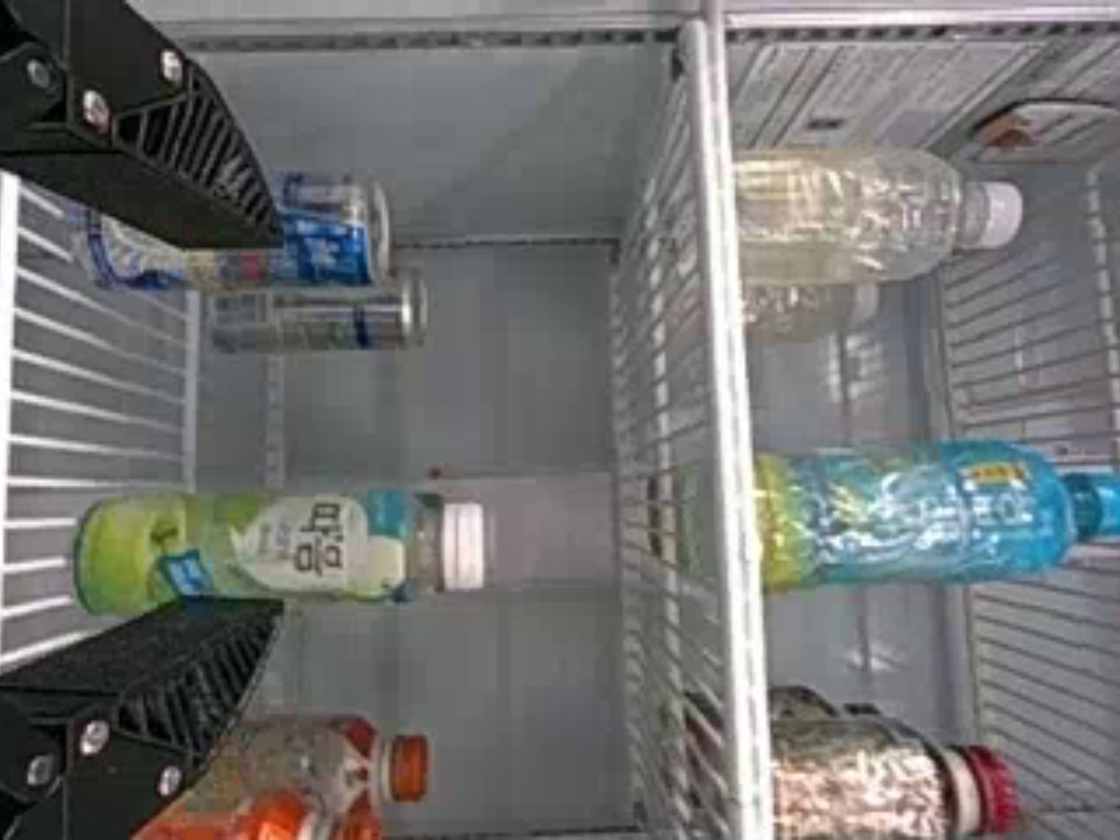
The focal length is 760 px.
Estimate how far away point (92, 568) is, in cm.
32.8
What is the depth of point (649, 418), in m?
0.460
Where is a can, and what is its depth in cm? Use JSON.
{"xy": [330, 316], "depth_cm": 47.0}
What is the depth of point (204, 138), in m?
0.149
